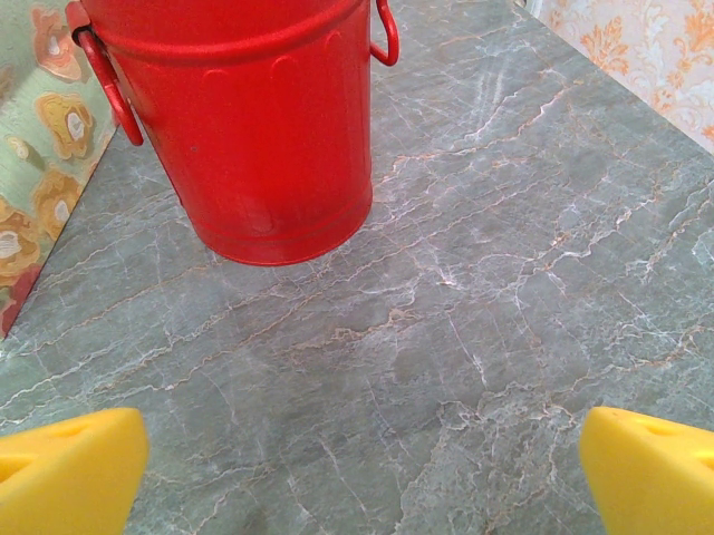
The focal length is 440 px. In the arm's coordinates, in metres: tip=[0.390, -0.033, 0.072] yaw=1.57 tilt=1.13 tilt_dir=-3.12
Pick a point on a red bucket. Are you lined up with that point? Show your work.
Red bucket: at (268, 123)
Going straight down, the gripper lands at: (372, 487)
Gap right in the picture ≈ -0.029 m
Gap up in the picture ≈ 0.092 m
Picture right, in the arm's axes = (cos(yaw), sin(yaw)) = (cos(1.57), sin(1.57)) = (0.001, 1.000)
Picture up, in the arm's axes = (-sin(yaw), cos(yaw)) = (-1.000, 0.001)
Move = gap right × picture right + gap up × picture up = -0.029 × (0.001, 1.000) + 0.092 × (-1.000, 0.001) = (-0.092, -0.029) m
Target = tip + move = (0.390, -0.033) + (-0.092, -0.029) = (0.298, -0.062) m
Distance to move = √((-0.092)² + (-0.029)²) = 0.096 m
Lined up (within 0.02 m)? 0.096 ≥ 0.02, so no
